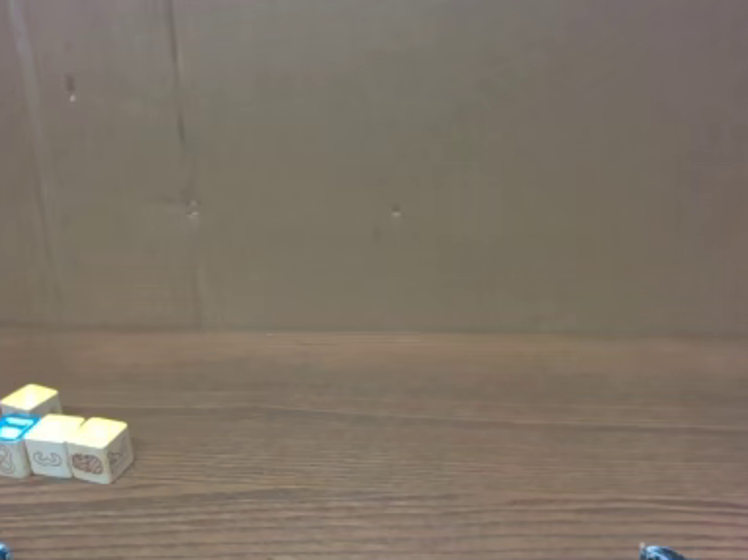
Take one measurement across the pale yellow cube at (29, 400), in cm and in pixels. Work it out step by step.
True size: about 4.1 cm
Edge pixels: (0, 400), (59, 400)
Apparent size = 59 - 0 = 59 px
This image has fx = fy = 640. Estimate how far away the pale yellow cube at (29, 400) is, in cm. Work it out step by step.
Distance from the camera = focal length * true size / apparent size = 640 * 4.1 / 59 = 44.5 cm
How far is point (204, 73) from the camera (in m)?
0.549
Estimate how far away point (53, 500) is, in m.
0.406
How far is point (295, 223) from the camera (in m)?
0.597
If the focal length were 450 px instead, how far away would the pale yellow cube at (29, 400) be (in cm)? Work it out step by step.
Distance from the camera = focal length * true size / apparent size = 450 * 4.1 / 59 = 31.3 cm
